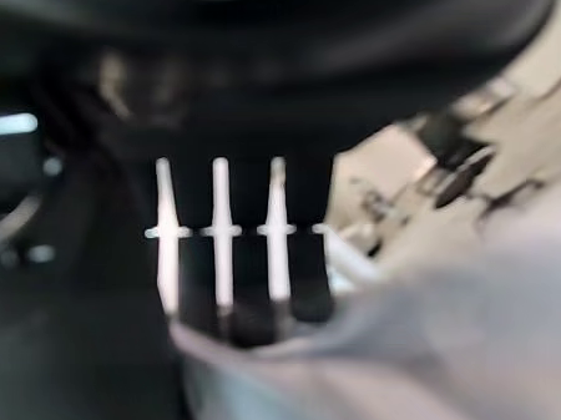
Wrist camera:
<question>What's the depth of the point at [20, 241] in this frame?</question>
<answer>Roughly 45 mm</answer>
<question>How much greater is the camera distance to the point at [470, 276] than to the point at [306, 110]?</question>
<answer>Roughly 91 mm</answer>
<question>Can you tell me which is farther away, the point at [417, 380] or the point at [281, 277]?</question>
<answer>The point at [281, 277]</answer>
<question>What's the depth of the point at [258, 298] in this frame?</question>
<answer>Roughly 114 mm</answer>
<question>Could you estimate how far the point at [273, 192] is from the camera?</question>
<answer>Roughly 111 mm</answer>
